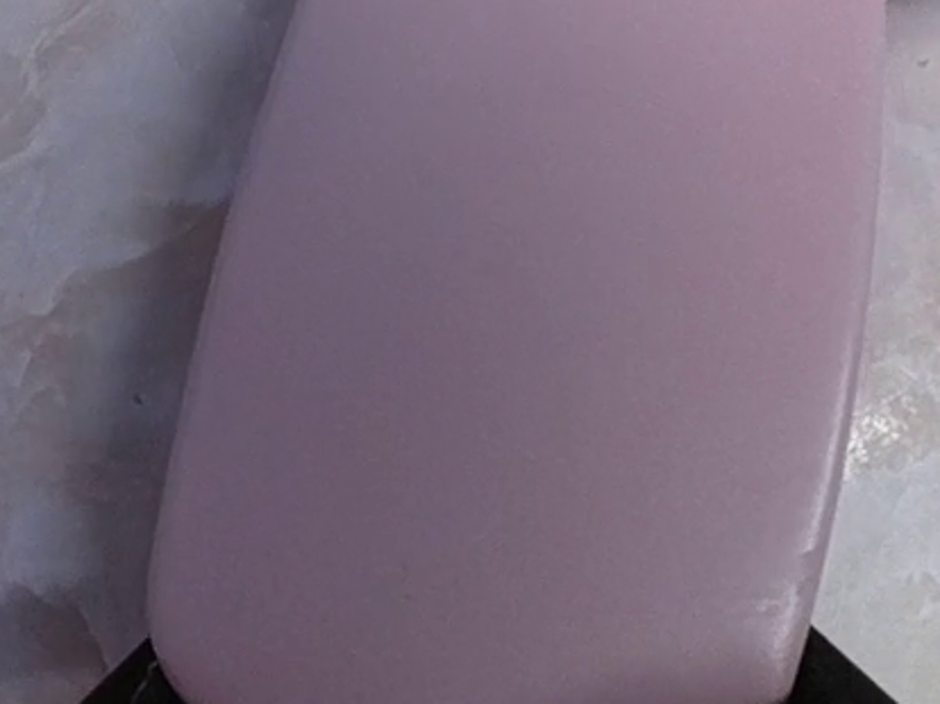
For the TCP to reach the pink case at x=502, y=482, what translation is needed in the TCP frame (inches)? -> 0.1 in to the right, then 1.4 in up, then 0.2 in back.
